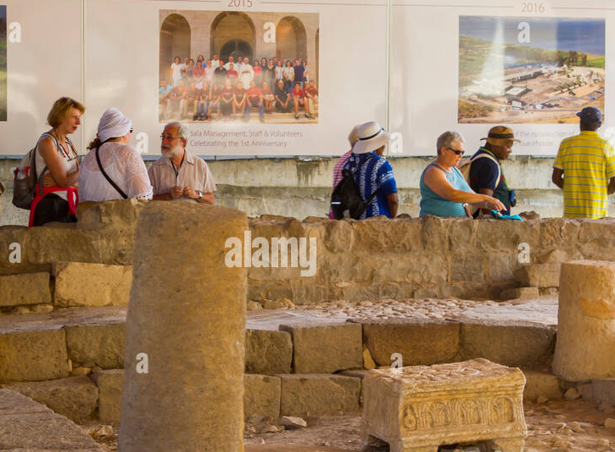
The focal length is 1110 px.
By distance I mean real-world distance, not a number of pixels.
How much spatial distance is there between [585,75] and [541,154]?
1.02 meters

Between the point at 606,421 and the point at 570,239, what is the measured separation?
11.2 feet

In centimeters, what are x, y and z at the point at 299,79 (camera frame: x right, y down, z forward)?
(-10, -161, 1231)

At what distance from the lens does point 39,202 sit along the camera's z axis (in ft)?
32.6

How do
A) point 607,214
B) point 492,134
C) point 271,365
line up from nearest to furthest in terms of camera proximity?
1. point 271,365
2. point 492,134
3. point 607,214

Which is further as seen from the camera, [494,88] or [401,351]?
[494,88]

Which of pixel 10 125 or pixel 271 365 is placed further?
pixel 10 125

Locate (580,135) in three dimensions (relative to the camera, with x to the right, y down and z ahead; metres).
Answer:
(2.78, -0.92, 11.46)

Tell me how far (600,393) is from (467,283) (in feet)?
8.03

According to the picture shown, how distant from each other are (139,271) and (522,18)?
950cm

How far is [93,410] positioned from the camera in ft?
27.1

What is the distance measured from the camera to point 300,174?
493 inches

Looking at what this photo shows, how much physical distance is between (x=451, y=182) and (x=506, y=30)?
105 inches

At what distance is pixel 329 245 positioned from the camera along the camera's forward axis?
34.8 ft

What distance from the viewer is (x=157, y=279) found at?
412 centimetres

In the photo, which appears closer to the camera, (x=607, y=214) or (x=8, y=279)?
(x=8, y=279)

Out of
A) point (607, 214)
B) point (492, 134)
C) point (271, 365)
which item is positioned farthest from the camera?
point (607, 214)

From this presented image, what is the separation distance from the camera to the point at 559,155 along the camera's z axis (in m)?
11.7

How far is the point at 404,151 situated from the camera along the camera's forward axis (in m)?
12.6

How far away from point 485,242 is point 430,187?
772mm

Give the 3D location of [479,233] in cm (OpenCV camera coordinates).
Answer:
(170, 8, 1099)

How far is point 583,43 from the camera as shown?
12967mm

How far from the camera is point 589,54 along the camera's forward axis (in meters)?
13.0
